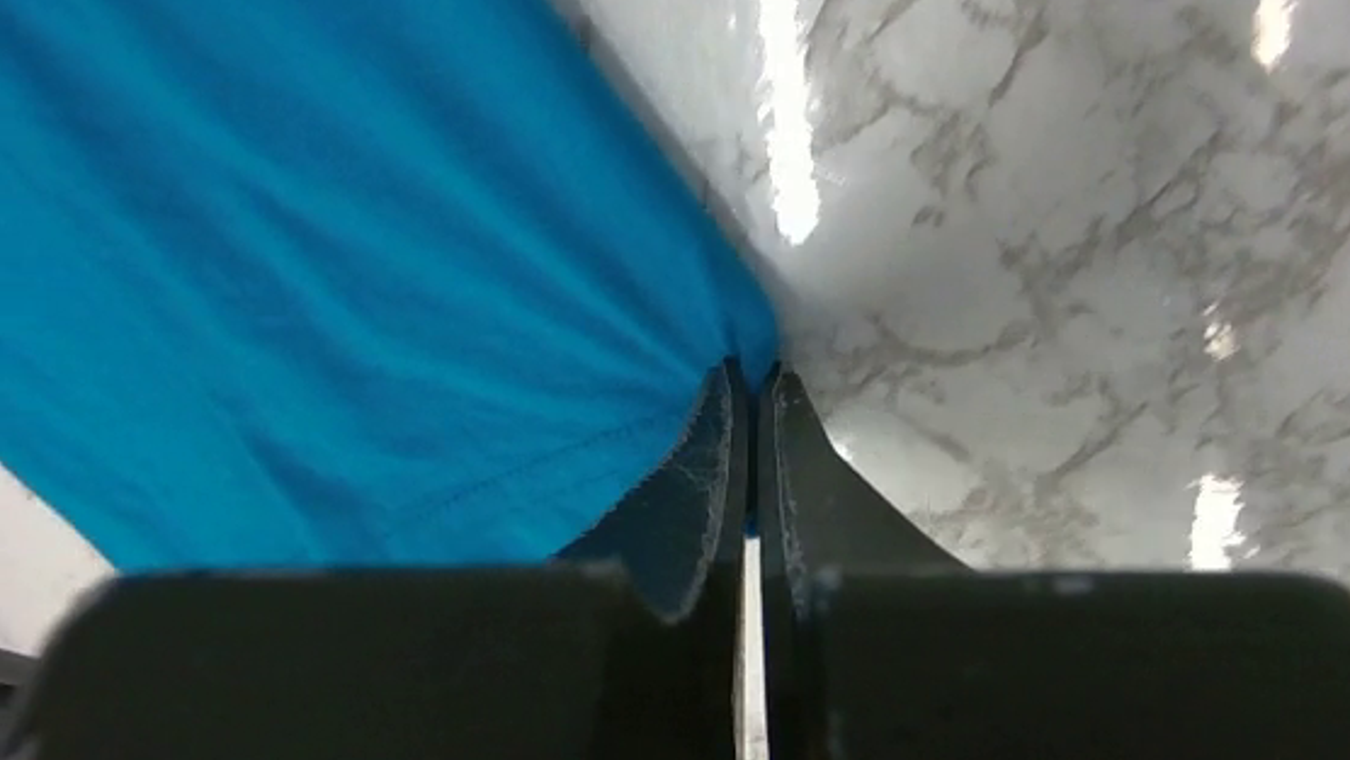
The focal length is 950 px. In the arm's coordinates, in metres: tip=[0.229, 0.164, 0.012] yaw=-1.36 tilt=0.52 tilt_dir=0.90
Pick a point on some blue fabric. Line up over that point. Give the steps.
Blue fabric: pixel (362, 287)
Where the gripper would land: (759, 388)
Gap right in the image ≈ -0.072 m
Gap up in the image ≈ 0.006 m
Image right, in the arm's axes = (cos(yaw), sin(yaw)) = (cos(-1.36), sin(-1.36)) = (0.209, -0.978)
Image up, in the arm's axes = (-sin(yaw), cos(yaw)) = (0.978, 0.209)
Move = gap right × image right + gap up × image up = -0.072 × (0.209, -0.978) + 0.006 × (0.978, 0.209) = (-0.009, 0.072) m
Goal = tip + move = (0.229, 0.164) + (-0.009, 0.072) = (0.220, 0.236) m
Distance to move = √((-0.009)² + 0.072²) = 0.073 m
Lined up before moving (within 0.02 m)? 0.073 ≥ 0.02, so no
